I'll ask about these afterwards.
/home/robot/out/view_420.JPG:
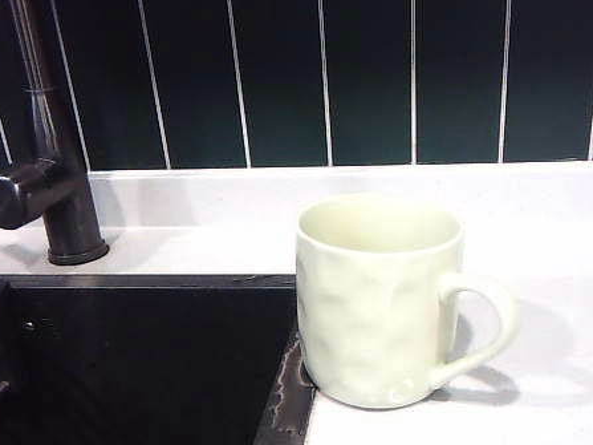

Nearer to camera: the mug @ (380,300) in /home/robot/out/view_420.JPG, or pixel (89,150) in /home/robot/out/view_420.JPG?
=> the mug @ (380,300) in /home/robot/out/view_420.JPG
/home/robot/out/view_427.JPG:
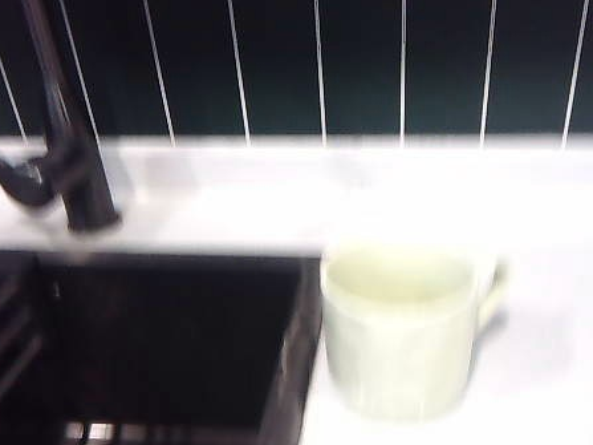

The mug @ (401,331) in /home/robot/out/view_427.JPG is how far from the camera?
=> 31.0 cm
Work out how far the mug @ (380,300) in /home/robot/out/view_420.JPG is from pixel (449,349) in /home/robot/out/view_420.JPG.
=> 5.8 cm
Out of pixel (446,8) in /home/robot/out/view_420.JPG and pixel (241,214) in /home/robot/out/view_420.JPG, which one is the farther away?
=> pixel (241,214) in /home/robot/out/view_420.JPG
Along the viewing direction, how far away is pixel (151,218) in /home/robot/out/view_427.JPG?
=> 60.4 cm
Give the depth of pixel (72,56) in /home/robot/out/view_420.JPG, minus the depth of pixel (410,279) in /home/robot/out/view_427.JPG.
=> 21.8 cm
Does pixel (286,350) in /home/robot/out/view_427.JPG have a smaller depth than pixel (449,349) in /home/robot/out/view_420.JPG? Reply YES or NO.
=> NO
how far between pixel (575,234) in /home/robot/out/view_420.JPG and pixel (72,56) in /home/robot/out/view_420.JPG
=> 47.6 cm
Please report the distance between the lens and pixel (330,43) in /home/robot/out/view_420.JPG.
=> 52.7 cm
